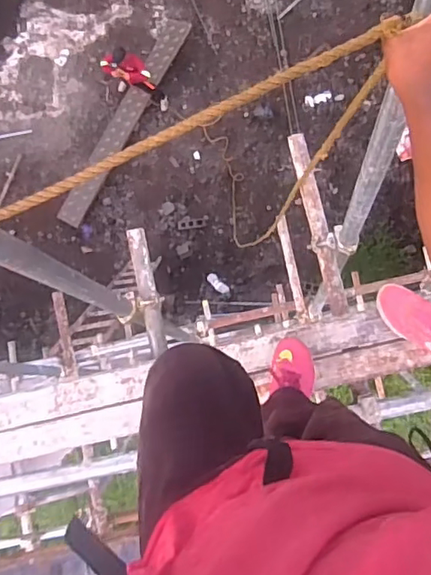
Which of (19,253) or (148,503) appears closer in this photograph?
(148,503)

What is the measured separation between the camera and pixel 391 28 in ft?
1.82

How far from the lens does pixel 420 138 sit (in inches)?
20.12

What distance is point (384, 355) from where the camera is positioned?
1.50 metres

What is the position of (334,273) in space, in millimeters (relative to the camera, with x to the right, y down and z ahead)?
(345, -48, 1534)

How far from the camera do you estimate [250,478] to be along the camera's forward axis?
0.61 metres

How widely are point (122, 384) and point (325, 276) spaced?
0.64 metres

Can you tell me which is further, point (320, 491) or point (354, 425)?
point (354, 425)

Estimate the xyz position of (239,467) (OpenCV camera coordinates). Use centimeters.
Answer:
(3.0, 19.6, 64.6)

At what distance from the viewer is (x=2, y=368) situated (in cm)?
250.1

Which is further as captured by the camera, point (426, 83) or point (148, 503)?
point (148, 503)

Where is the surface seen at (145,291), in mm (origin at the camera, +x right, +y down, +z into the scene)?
(-194, 0, 1559)

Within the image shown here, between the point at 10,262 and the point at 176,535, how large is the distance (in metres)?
0.47

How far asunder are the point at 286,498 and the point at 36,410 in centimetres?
120.3

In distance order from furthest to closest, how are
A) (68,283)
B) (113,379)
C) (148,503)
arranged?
(113,379), (68,283), (148,503)

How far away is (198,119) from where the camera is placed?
60.6 centimetres

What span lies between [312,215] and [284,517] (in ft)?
3.91

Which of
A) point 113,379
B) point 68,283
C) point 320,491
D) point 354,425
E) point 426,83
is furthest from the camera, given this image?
point 113,379

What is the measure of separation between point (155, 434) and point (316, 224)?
3.094 ft

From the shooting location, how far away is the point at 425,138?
1.641 feet

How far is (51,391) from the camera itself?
1539 millimetres

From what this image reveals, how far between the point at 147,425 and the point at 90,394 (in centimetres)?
79.4

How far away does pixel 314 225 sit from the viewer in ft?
5.03
